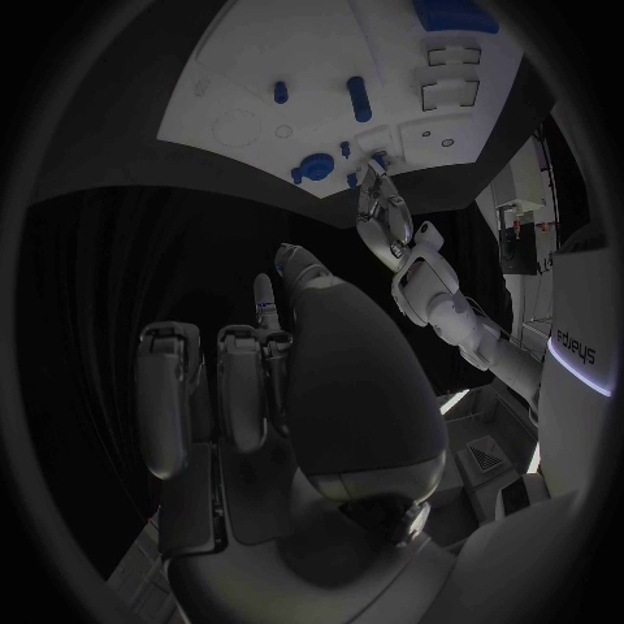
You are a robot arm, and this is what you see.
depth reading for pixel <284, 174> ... 30.1 centimetres
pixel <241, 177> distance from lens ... 27.9 centimetres
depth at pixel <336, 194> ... 43.5 centimetres
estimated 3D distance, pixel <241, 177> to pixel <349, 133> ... 20.3 centimetres
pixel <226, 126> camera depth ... 15.3 centimetres
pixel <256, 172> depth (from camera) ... 27.5 centimetres
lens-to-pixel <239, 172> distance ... 26.1 centimetres
